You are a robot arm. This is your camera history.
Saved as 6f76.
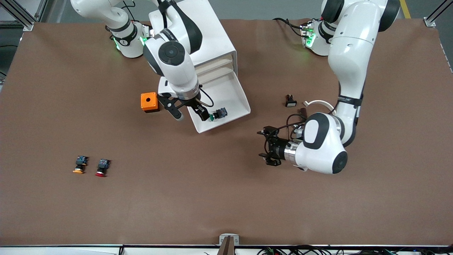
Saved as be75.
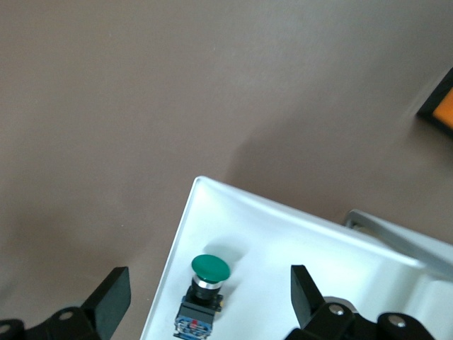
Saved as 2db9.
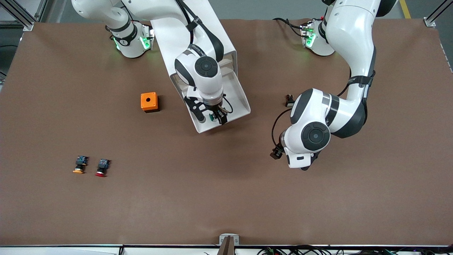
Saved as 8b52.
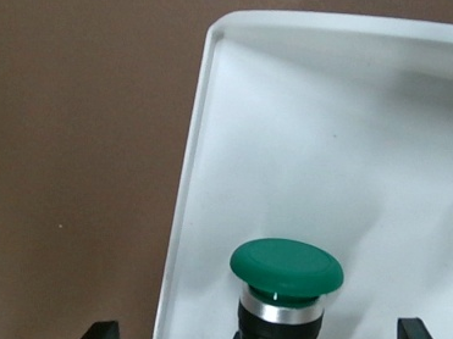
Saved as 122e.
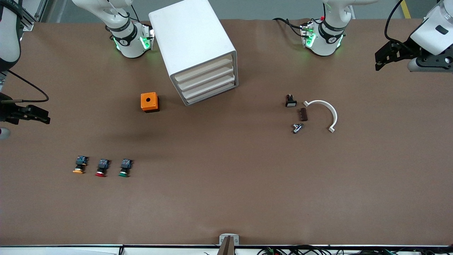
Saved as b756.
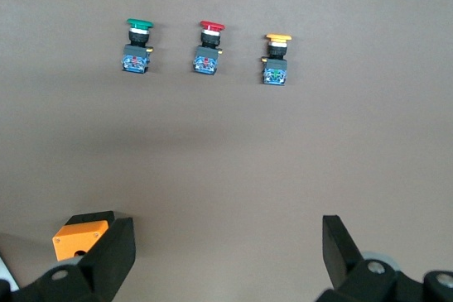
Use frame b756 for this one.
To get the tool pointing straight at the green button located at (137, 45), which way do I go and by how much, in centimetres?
Slide 15.4 centimetres left and 11.2 centimetres up.
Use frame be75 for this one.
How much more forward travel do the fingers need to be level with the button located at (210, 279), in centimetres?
7.5 centimetres.
